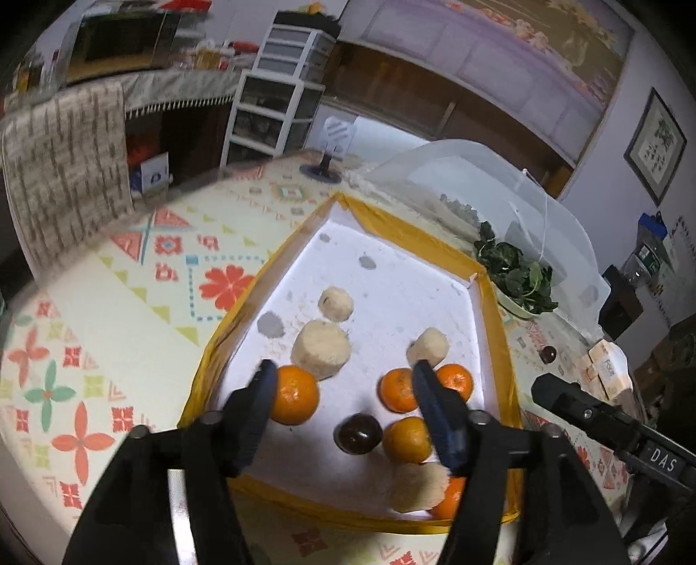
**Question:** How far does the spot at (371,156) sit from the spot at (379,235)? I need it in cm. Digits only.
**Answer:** 67.6

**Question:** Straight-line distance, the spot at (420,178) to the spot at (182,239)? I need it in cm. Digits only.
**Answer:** 44.6

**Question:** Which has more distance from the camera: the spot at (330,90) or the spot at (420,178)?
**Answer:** spot at (330,90)

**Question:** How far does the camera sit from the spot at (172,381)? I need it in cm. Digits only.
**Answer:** 14.2

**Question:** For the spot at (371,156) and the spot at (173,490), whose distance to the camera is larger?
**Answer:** spot at (371,156)

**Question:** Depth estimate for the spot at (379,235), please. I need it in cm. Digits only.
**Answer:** 34.5

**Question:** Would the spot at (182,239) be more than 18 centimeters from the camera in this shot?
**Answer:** Yes.

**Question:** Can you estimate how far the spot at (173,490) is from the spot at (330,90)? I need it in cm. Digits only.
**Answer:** 177.7

